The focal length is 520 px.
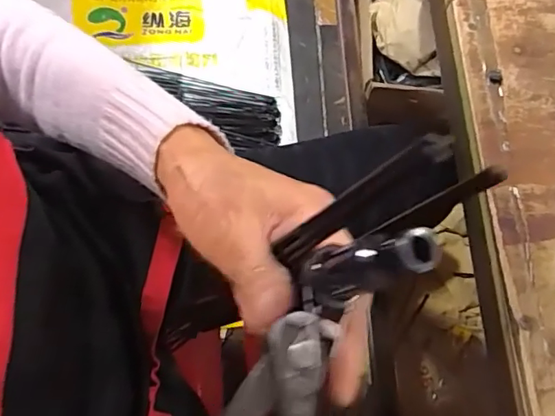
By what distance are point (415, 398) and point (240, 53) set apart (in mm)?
826

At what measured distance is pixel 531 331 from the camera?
33.3 centimetres

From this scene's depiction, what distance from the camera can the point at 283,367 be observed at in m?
0.21

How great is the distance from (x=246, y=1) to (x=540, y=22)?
3.004 feet

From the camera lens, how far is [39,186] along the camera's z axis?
0.47 metres

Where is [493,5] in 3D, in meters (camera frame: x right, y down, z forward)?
(0.178, -0.167, 0.396)

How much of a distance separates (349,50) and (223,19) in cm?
31.4

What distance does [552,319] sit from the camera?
0.34m

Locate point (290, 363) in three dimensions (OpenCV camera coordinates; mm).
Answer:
(6, 60, 207)

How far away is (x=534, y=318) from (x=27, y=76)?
36.2 centimetres

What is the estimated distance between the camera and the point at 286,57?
1.21m

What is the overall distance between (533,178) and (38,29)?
0.35 metres

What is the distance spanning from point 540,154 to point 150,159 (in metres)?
0.27

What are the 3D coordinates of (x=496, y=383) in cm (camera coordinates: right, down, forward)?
(41.0, 32.5, 94.1)

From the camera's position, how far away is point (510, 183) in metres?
0.36

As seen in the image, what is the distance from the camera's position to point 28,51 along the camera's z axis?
33.9 centimetres

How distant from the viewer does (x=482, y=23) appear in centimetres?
39.2

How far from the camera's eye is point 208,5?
47.19 inches
